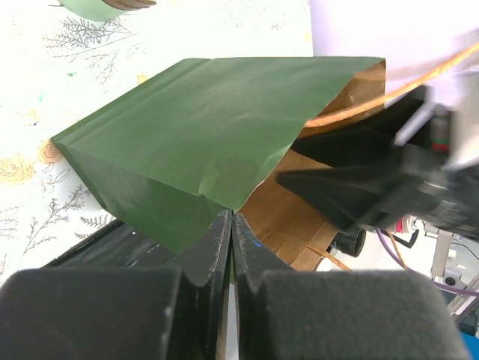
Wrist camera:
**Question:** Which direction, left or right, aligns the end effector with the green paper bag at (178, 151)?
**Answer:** Left.

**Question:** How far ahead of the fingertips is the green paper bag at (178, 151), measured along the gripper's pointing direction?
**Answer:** 0.059 meters.

